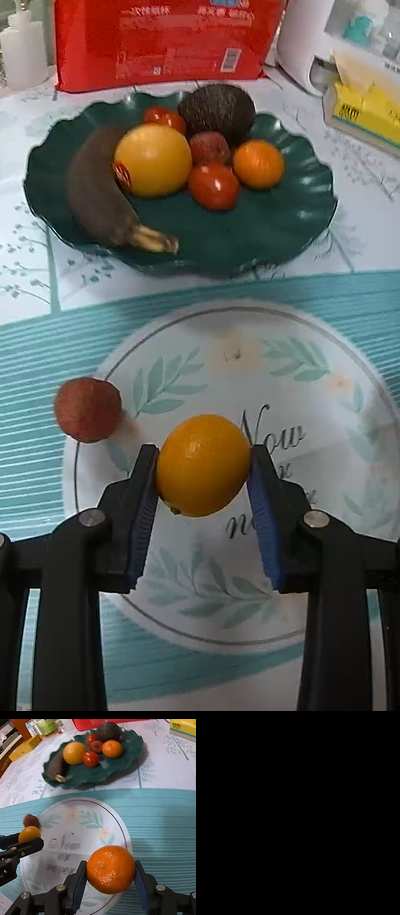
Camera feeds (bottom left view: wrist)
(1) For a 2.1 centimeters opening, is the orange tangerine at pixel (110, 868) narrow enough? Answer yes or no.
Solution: no
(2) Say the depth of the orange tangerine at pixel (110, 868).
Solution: 0.101 meters
